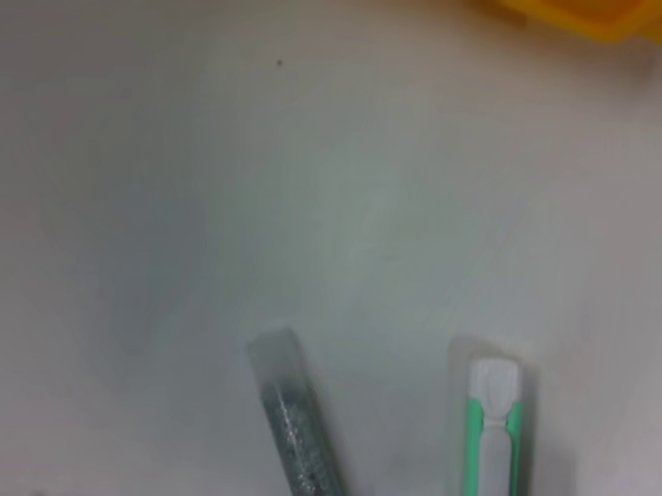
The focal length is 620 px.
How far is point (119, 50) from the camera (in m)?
0.202
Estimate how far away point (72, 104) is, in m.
0.203
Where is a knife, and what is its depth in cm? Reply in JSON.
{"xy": [495, 424], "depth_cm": 18.3}
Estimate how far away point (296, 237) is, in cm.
19.8
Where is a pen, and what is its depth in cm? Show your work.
Location: (295, 414)
Endpoints: (268, 426), (320, 410)
Span in pixels = √((320 − 268)² + (426 − 410)²) = 54 px
Actual span ≈ 1.6 cm
Distance = focal length × actual span / span in pixels = 620 × 1.6 / 54 = 18.4 cm
